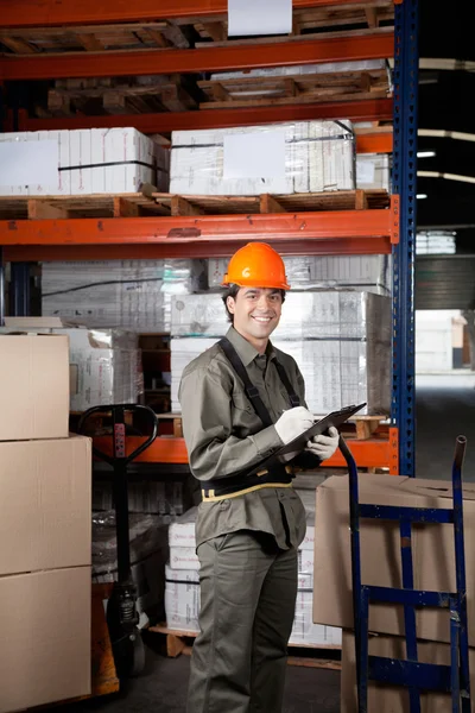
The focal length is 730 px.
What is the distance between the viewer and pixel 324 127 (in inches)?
181

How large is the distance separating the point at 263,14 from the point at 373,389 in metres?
2.37

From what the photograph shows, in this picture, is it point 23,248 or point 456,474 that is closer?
point 456,474

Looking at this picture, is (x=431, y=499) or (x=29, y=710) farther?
(x=29, y=710)

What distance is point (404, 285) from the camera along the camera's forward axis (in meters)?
4.56

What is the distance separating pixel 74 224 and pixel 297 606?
114 inches

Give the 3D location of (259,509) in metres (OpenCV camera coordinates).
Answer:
(0.09, 0.62, 2.98)

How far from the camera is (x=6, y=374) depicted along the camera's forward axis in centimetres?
378

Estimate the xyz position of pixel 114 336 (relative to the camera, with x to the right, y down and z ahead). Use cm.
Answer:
(-82, -13, 484)

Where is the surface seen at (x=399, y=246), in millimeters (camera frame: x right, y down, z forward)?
(1008, -683, 4531)

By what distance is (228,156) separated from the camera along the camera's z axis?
15.4 feet

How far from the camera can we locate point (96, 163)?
477cm

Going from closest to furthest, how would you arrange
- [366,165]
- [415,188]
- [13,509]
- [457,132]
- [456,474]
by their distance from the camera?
[456,474] < [13,509] < [415,188] < [366,165] < [457,132]

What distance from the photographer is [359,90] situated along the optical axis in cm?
554

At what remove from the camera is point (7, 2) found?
492cm

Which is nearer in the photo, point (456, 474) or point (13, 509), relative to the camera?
point (456, 474)

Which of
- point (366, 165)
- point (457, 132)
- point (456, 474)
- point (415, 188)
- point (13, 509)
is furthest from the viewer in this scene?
point (457, 132)

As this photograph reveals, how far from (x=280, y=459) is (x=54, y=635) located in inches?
68.2

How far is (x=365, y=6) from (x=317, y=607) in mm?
3762

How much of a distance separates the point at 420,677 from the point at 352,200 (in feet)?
9.77

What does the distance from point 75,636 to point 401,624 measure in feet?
5.82

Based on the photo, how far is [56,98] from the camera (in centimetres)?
588

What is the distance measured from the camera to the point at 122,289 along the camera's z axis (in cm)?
575
